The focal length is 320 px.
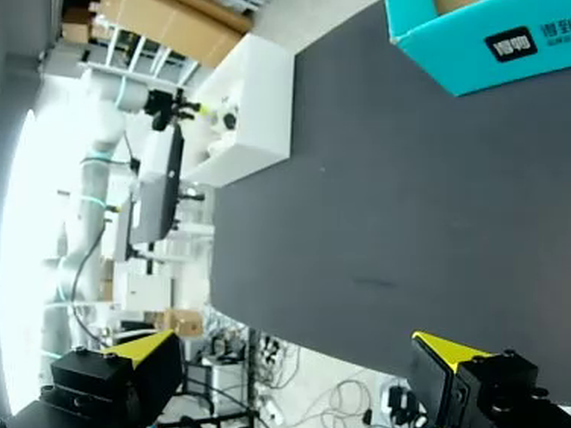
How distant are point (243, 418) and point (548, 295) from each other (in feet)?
7.39

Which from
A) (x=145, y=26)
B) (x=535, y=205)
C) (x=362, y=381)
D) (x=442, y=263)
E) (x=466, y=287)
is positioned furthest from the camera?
(x=145, y=26)

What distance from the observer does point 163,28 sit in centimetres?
310.6

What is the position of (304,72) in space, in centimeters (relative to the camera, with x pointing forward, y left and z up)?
(73.7, -4.4, 34.9)

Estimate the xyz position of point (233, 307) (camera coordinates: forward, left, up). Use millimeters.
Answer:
(854, 146, -256)

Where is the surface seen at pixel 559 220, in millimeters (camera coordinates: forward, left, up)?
(267, -310, -5)

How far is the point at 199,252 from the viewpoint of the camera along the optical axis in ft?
10.68

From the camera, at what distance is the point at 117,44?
4.27 m

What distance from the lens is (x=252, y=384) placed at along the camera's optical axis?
6.582ft

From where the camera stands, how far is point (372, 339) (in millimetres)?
466

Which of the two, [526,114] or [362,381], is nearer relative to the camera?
[526,114]

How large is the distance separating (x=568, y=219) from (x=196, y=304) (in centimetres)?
328.7

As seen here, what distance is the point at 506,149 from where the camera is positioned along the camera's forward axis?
33.3cm

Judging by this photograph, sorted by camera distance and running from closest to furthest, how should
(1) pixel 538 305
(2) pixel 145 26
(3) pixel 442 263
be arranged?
(1) pixel 538 305, (3) pixel 442 263, (2) pixel 145 26

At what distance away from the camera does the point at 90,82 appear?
2.209ft

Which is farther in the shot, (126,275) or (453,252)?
(126,275)

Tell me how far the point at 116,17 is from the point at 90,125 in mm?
3366

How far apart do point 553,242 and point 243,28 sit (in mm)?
3726

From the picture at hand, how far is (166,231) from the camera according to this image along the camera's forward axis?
1751mm

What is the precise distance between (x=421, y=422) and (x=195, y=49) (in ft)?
13.44

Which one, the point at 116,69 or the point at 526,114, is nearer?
the point at 526,114

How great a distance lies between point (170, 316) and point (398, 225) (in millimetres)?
3025

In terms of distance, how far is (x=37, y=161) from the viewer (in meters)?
3.86
